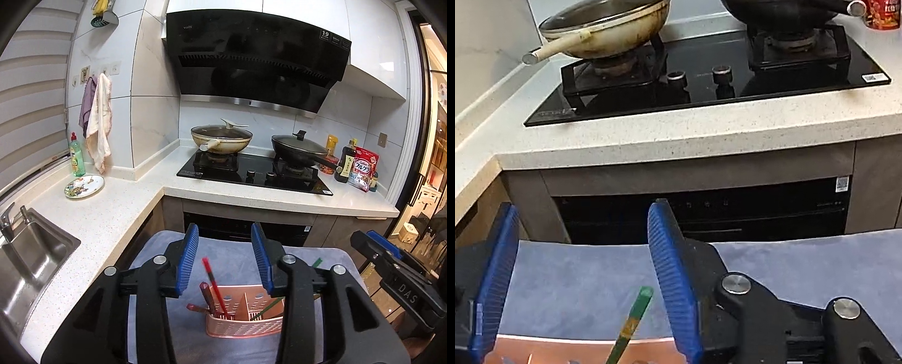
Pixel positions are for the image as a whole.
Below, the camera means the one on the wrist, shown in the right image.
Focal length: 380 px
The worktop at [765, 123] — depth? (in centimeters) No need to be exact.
Close to 61 centimeters.

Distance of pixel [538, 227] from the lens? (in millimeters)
That's 834 millimeters.

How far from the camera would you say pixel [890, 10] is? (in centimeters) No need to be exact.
Its depth is about 81 centimeters.

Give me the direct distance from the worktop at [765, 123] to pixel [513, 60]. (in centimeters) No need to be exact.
The distance is about 76 centimeters.

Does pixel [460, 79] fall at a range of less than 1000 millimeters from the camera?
yes

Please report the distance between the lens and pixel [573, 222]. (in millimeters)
The depth is 805 millimeters.

